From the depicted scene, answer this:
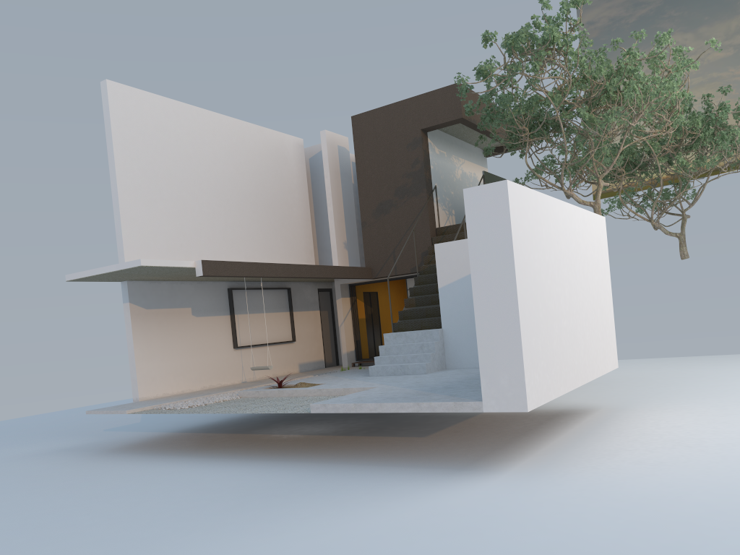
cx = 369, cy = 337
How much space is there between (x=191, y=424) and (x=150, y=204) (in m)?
4.42

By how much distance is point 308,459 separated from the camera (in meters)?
8.30

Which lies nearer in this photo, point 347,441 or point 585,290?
point 585,290

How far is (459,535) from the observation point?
488 cm

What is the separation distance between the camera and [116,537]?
5697 mm

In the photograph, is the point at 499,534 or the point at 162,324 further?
the point at 162,324

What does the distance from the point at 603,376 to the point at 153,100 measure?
11129 millimetres

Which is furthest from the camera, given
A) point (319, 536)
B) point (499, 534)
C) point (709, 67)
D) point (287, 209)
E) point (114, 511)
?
point (709, 67)

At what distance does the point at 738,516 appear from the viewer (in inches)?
186

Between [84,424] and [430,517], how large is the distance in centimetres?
1183

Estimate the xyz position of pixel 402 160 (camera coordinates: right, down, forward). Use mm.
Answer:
(708, -3912, 14042)

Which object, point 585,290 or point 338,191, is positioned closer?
point 585,290

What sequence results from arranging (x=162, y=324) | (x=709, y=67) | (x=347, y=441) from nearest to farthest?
(x=347, y=441) → (x=162, y=324) → (x=709, y=67)

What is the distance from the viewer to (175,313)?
12.3m

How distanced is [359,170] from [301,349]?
14.5ft

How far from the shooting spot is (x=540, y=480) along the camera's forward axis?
20.5 feet

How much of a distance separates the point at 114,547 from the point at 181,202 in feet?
28.3

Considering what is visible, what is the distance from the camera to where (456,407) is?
22.7ft

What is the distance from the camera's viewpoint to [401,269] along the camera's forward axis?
14.2m

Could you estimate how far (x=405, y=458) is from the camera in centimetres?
783

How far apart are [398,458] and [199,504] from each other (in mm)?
2488

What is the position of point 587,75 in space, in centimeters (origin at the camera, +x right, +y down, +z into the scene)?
(381, -459, 1116)

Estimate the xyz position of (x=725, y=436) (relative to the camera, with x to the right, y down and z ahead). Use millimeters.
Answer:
(4116, 1139, 7394)
